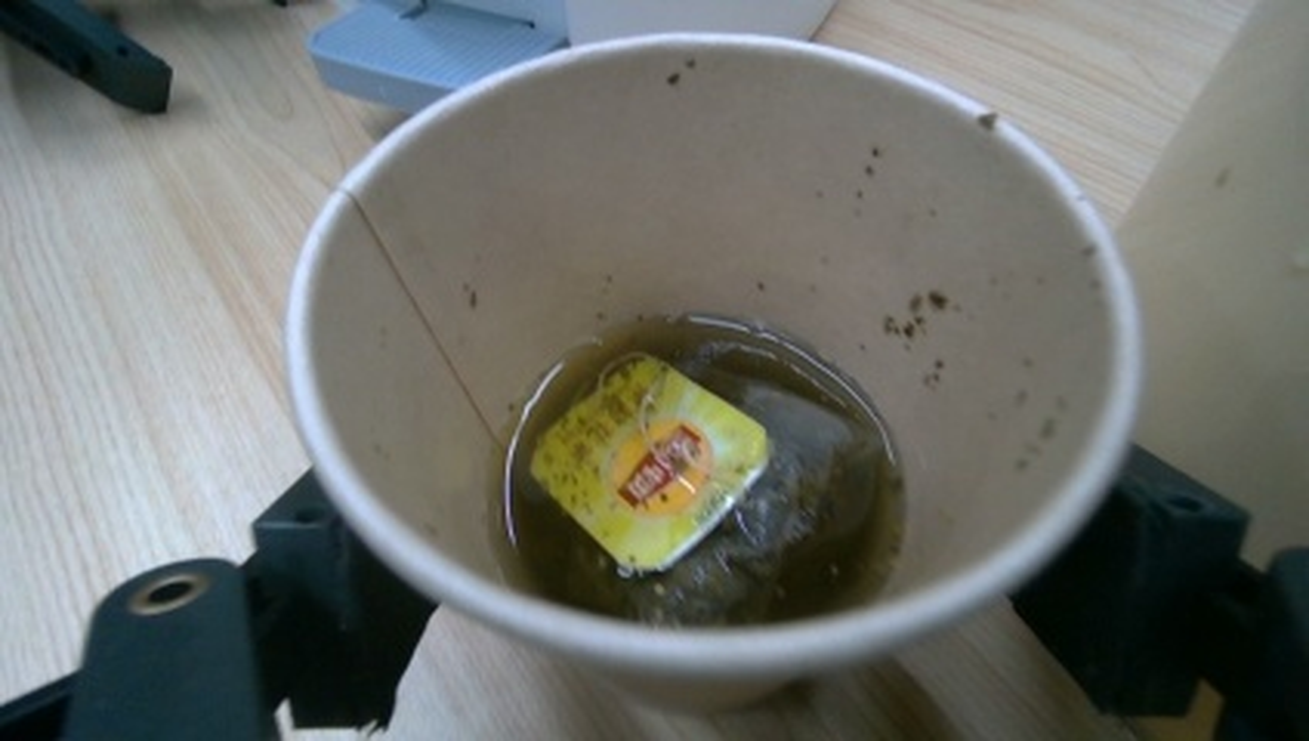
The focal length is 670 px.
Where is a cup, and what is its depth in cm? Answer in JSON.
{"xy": [761, 180], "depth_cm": 8.3}
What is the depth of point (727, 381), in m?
0.095
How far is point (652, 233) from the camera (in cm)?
9.0
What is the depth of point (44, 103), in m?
0.229
